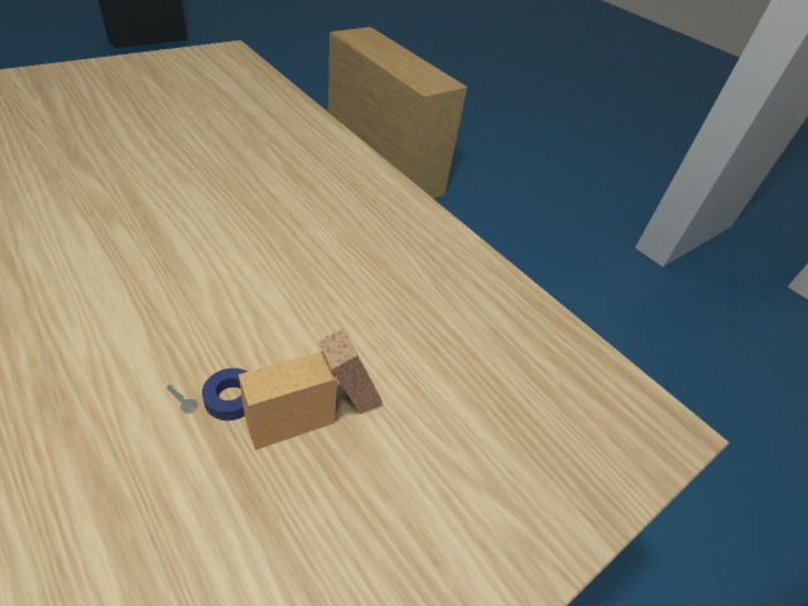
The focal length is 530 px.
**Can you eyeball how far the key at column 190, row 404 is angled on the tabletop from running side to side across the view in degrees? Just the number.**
30

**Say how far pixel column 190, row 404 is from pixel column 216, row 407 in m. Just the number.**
0.040

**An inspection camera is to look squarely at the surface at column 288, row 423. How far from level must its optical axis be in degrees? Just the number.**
0

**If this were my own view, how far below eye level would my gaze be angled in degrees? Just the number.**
45

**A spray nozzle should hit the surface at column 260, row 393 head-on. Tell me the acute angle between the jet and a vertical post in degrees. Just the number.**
1

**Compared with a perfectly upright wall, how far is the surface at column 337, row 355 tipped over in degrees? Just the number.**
69

